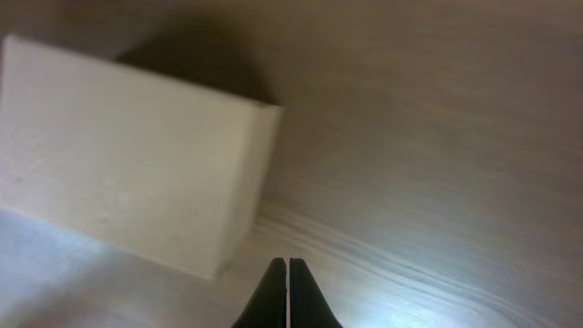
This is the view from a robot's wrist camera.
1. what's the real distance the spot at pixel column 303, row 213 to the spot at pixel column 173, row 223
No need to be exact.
Best guess: 14cm.
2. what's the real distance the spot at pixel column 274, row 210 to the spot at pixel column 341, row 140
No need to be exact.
Best guess: 10cm.
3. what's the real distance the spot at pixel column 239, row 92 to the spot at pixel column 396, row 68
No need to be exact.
Best guess: 15cm.
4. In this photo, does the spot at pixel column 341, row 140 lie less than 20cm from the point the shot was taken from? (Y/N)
N
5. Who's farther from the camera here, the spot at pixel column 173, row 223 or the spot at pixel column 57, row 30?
The spot at pixel column 57, row 30 sits farther back.
